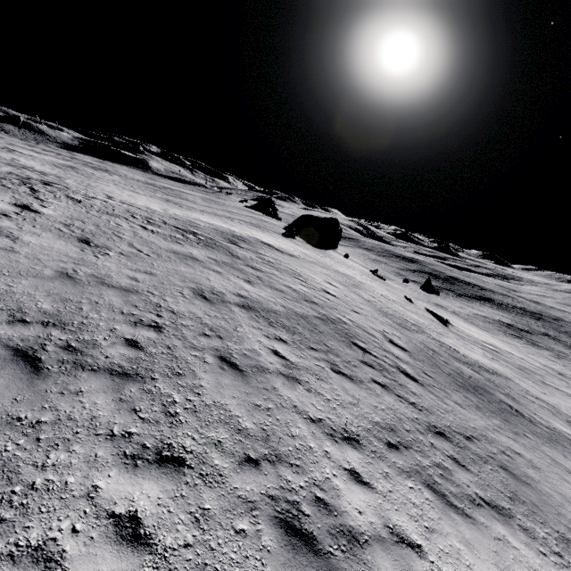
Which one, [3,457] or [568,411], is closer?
[3,457]

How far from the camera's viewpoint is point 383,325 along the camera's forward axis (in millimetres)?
17266

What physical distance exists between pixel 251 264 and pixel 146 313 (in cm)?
1052

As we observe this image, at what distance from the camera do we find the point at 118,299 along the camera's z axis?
856cm

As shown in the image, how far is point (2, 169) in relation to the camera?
2477cm

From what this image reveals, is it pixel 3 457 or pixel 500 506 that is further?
pixel 500 506

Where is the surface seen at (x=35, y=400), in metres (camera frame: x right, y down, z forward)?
(-4.17, 1.91, 4.75)

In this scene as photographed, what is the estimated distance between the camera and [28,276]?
26.5ft

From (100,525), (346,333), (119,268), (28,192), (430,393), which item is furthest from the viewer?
(28,192)

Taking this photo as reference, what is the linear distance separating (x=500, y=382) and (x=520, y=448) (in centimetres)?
734

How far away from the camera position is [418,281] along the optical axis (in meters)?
79.6

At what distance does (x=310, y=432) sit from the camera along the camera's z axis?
20.9 feet

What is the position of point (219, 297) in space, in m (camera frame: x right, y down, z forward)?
(-2.64, 0.48, 11.36)

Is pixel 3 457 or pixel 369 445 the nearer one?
pixel 3 457

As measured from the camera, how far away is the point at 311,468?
546 cm

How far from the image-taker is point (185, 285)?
1132 centimetres

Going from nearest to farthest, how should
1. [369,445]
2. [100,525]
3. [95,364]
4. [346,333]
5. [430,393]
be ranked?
[100,525] < [95,364] < [369,445] < [430,393] < [346,333]

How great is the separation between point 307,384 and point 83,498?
5.49 m

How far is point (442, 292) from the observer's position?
75750 mm

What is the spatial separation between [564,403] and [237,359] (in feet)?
78.0

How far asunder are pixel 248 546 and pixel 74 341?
5.35 metres

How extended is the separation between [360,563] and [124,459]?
3878mm

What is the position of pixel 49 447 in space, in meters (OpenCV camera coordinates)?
(-3.44, 2.36, 4.16)
